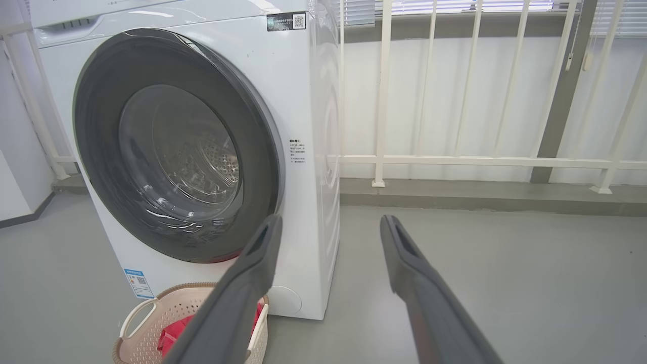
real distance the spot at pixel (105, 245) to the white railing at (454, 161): 1.78 meters
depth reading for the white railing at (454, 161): 1.33 meters
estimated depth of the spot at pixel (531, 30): 1.13 meters
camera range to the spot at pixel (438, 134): 1.38 meters
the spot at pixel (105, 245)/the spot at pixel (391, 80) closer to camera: the spot at pixel (105, 245)
